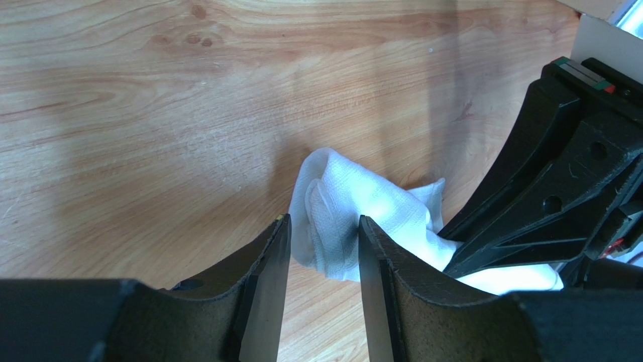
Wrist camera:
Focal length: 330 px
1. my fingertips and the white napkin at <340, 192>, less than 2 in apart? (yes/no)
Yes.
